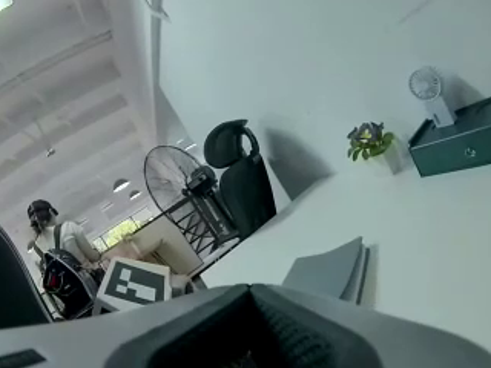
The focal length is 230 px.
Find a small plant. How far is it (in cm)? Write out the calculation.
Pixel: (369, 138)
Endpoints: (350, 141), (392, 141)
Span in pixels = 392 - 350 = 42 px
Real span ≈ 9.9 cm
Distance from the camera = focal length × real span / span in pixels = 230 × 9.9 / 42 = 54.2 cm
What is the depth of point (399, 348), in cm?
5.0
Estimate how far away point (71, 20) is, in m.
2.06
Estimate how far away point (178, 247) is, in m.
2.80
